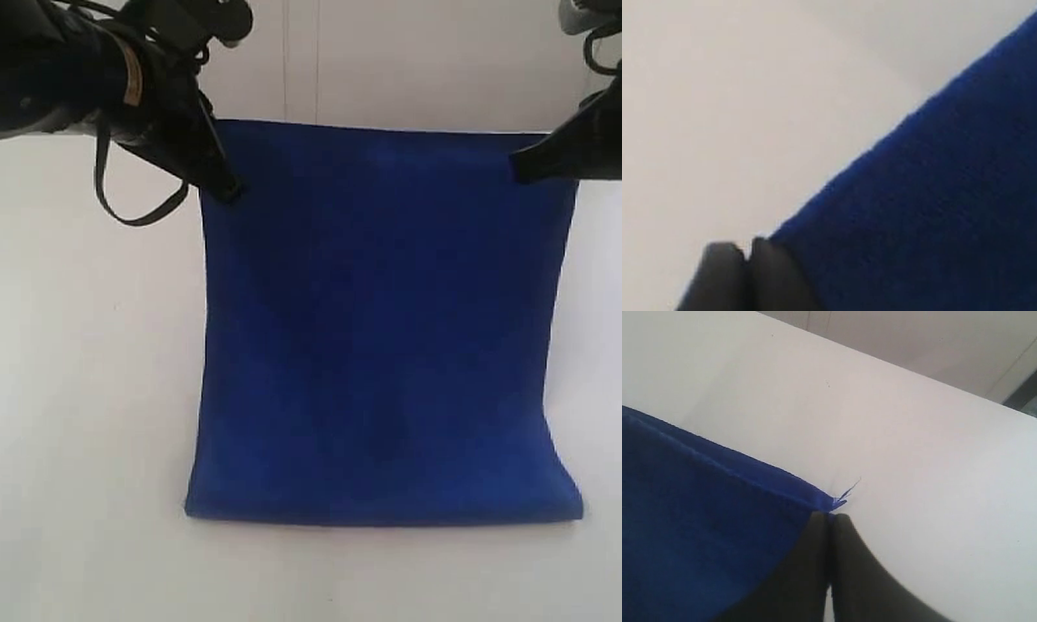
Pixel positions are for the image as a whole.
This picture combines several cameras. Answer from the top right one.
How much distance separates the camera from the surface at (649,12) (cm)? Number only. 46.6
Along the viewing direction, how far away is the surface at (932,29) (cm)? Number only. 38.4
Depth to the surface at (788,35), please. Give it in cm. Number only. 41.7
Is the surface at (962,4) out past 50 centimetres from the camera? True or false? False
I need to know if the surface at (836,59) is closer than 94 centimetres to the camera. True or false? True
